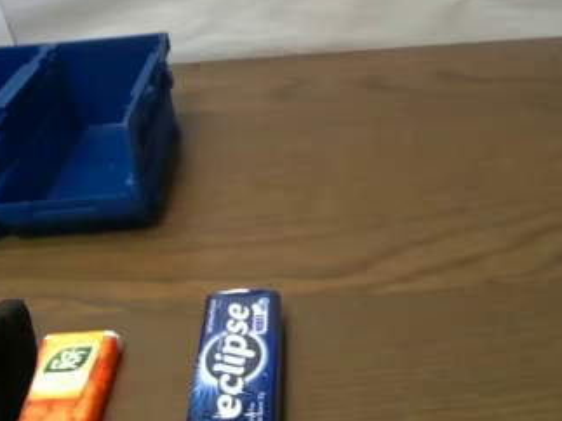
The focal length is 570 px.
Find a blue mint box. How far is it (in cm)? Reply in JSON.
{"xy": [235, 390], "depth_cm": 24.8}
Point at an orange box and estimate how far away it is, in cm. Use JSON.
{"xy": [77, 357], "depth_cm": 27.6}
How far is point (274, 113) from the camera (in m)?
0.512
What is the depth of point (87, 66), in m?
0.473
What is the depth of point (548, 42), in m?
0.619
